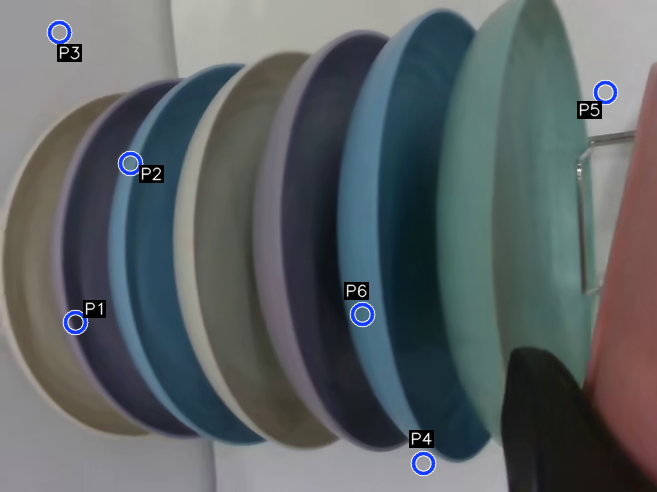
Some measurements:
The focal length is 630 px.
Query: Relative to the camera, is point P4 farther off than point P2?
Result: yes
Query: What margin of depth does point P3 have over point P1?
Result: 0.113 m
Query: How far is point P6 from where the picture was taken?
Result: 0.216 m
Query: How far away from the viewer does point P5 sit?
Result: 0.358 m
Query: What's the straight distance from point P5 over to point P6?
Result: 0.230 m
